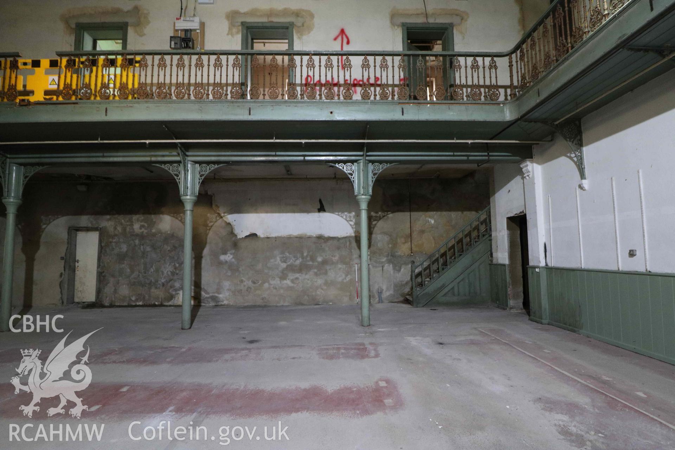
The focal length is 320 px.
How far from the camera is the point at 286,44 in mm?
8250

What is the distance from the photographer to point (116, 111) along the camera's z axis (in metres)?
5.48

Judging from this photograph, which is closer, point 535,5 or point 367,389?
point 367,389

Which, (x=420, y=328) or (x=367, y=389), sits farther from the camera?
(x=420, y=328)

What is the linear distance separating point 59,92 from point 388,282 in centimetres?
860

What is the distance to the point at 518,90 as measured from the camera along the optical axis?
5.88 metres

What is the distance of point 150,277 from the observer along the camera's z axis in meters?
9.46

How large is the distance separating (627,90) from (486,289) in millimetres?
5570

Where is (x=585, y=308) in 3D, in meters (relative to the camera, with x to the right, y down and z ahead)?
(4.14, 1.39, 5.37)

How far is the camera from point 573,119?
5.45 meters

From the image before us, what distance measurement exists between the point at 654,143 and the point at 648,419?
3.38 m

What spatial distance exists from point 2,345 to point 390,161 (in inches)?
300

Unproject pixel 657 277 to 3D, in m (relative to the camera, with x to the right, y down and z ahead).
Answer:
(4.15, 0.69, 4.18)

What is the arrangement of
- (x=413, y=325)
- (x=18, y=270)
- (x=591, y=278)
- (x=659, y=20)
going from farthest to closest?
1. (x=18, y=270)
2. (x=413, y=325)
3. (x=591, y=278)
4. (x=659, y=20)

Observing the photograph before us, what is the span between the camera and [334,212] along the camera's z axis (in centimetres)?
971

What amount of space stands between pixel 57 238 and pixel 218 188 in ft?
16.0

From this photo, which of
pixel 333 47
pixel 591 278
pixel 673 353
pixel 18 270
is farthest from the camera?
pixel 18 270

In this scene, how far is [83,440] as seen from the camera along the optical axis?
8.90 feet

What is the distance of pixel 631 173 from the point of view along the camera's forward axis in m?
4.52

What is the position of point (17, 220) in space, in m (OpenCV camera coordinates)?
(-9.33, -0.13, 9.40)

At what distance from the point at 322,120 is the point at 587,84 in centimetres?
386

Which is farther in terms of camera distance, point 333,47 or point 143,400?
point 333,47

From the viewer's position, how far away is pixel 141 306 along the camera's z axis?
9.35 meters
